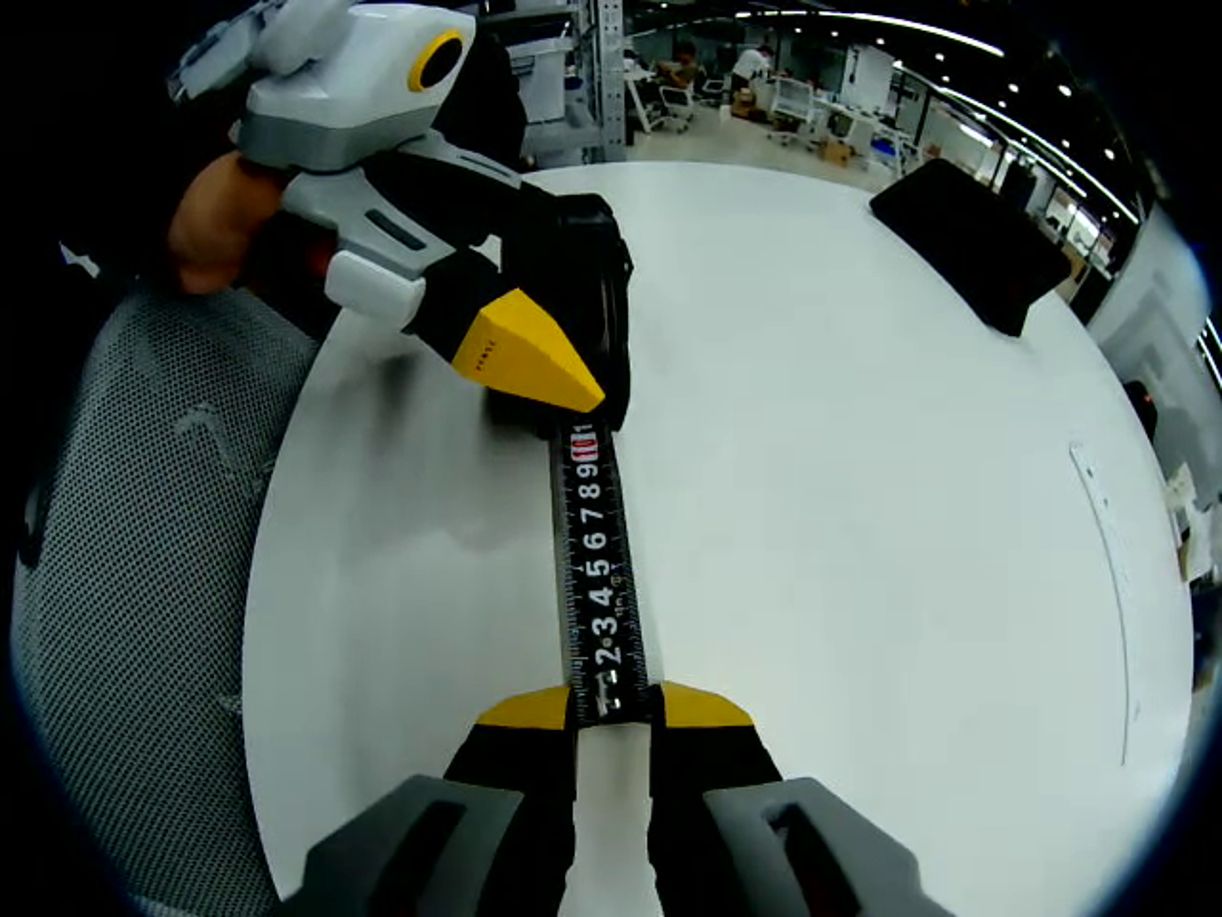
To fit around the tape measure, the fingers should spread 2.2 centimetres.
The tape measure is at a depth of 10.5 centimetres.
